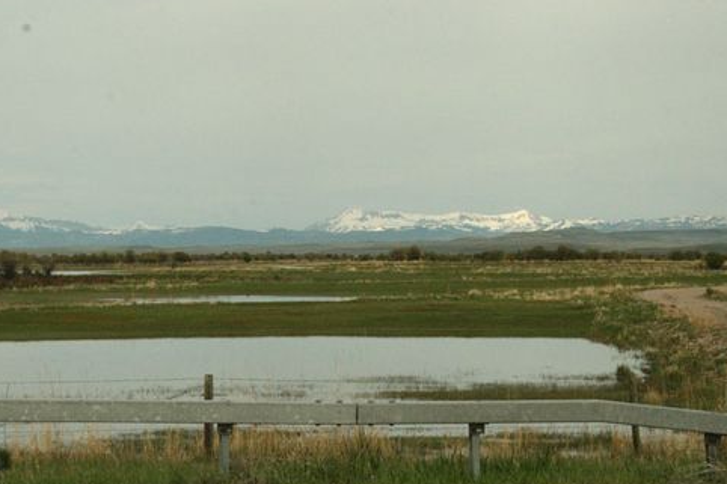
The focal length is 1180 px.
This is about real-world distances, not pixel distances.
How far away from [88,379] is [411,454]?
18.9 m

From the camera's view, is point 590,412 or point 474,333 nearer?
point 590,412

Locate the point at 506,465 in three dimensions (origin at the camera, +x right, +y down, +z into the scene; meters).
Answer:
(1.59, 2.50, 13.15)

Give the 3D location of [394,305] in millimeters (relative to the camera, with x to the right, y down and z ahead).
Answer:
(1697, 3480, 64591)

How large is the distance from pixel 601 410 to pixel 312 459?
10.7ft

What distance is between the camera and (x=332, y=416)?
495 inches

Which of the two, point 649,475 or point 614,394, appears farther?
point 614,394

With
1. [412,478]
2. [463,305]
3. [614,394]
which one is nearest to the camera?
[412,478]

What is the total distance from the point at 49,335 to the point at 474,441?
3882 cm

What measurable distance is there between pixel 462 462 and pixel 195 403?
3063 millimetres

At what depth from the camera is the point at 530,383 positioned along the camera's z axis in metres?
30.0

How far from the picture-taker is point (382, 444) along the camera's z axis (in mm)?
14383

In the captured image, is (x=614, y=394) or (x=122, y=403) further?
(x=614, y=394)

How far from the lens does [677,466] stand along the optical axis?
1286 cm

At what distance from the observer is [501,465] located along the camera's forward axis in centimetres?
1315

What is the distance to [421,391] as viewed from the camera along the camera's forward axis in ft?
94.0

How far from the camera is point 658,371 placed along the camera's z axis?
33.2 m

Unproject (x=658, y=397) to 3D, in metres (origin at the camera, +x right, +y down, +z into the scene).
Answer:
(6.59, 3.47, 26.25)

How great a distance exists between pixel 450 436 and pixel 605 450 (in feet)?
12.0

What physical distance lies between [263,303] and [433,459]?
5533 cm

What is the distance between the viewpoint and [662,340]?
4260 cm

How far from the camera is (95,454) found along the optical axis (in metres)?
14.4

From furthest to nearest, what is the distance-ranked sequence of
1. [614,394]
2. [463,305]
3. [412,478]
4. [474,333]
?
[463,305]
[474,333]
[614,394]
[412,478]
